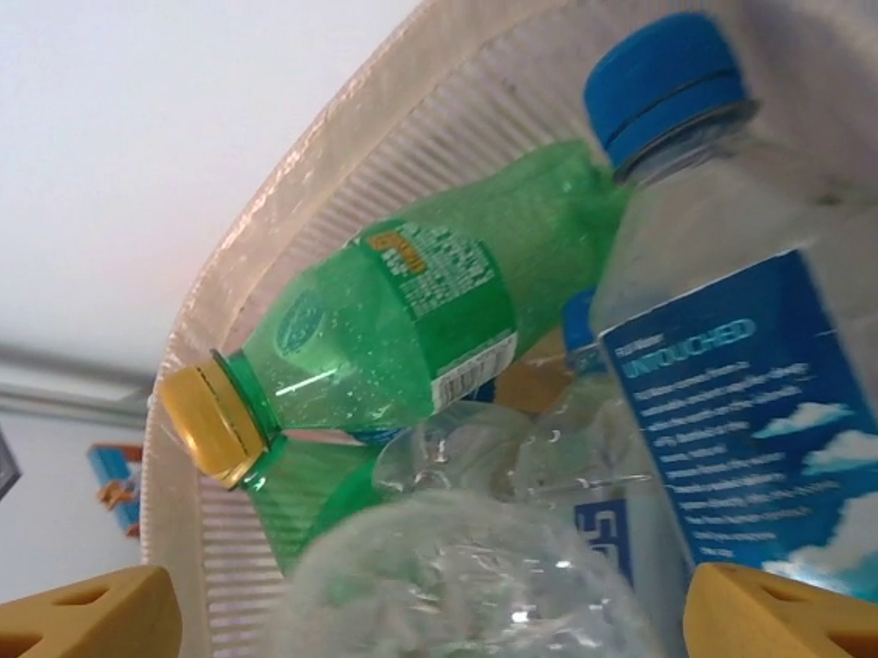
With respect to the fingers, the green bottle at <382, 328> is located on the left.
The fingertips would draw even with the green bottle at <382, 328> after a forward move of 8cm.
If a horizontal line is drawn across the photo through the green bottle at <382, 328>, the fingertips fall below it.
